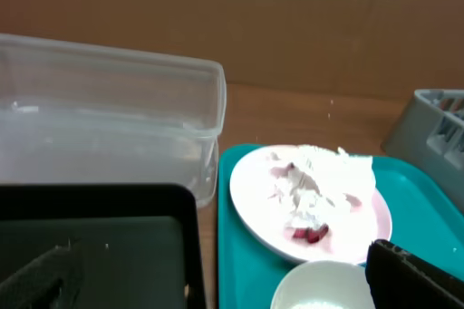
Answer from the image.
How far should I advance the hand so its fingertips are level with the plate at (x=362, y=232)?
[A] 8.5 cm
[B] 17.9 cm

B

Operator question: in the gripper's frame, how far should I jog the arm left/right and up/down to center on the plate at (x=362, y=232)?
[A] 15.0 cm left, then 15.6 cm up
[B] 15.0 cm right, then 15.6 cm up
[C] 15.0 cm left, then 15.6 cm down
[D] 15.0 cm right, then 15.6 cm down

D

